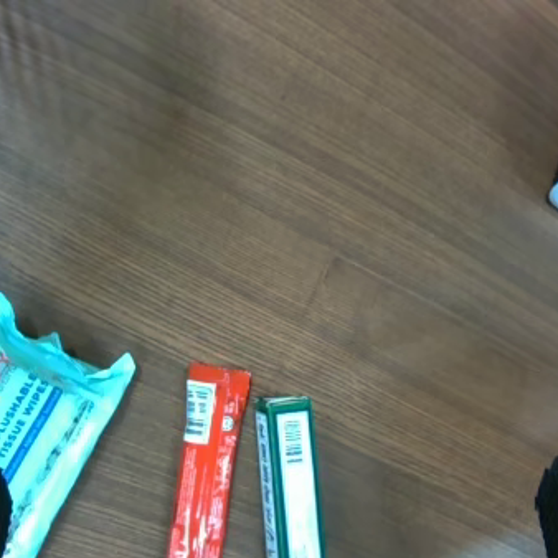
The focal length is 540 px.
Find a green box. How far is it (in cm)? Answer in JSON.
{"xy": [296, 547], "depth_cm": 27.3}
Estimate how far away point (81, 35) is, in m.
0.299
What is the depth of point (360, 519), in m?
0.326
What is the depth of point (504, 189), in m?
0.390
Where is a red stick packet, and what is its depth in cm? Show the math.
Pixel: (218, 387)
Endpoints: (179, 478), (230, 484)
Span in pixels = sqrt((230 - 179)**2 + (484 - 478)**2) = 51 px
Physical span ~ 2.8 cm
Distance from the camera = focal length * physical span / span in pixels = 540 * 2.8 / 51 = 29.6 cm
